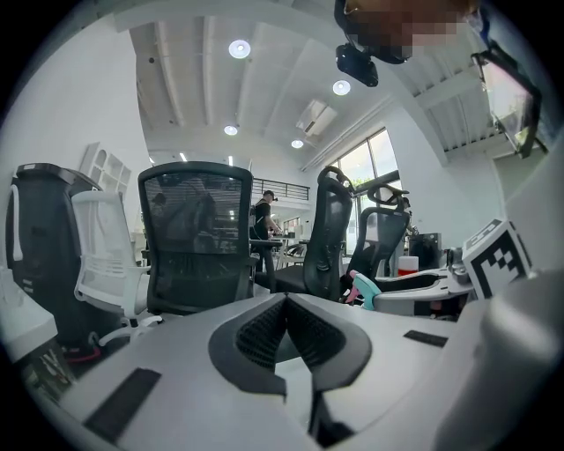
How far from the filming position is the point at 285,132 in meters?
4.682

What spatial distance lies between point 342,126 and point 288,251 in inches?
175.73

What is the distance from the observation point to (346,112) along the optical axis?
3.315m

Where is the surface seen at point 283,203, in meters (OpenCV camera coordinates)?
(0.026, -1.025, 5.558)

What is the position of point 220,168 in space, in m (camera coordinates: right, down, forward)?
(-0.204, -0.194, 0.396)

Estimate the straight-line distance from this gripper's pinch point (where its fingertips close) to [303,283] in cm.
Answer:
58.8

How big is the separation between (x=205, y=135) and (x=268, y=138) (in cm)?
261.5

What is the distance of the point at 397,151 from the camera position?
2489 millimetres

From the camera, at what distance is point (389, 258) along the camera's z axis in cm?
85.3

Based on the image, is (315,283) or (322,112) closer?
(315,283)

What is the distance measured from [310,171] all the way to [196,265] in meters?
6.130

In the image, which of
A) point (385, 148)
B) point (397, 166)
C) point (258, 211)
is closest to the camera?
point (258, 211)

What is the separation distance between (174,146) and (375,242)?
6845 mm

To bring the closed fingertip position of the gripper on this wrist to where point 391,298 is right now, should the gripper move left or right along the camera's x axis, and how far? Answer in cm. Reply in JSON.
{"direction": "right", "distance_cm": 12.9}

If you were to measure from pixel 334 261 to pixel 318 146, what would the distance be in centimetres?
549.3

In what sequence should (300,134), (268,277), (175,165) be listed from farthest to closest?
(300,134)
(268,277)
(175,165)

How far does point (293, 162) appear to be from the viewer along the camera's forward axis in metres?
5.532

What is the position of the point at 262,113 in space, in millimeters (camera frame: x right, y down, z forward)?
(-743, -4146, 3936)

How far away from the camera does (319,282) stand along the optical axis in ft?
2.034

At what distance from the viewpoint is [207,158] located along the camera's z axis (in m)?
4.670

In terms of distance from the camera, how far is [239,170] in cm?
41.4

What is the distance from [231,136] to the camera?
4.656 meters

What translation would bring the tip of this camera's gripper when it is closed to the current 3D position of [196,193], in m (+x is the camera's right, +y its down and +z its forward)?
(-0.309, -0.172, 0.299)

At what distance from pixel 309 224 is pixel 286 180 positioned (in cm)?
214.2

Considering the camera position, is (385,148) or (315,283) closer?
(315,283)

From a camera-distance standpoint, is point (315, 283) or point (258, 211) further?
point (258, 211)

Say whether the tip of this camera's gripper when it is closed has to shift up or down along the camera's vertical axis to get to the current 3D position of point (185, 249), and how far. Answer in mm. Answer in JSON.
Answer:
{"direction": "down", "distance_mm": 37}
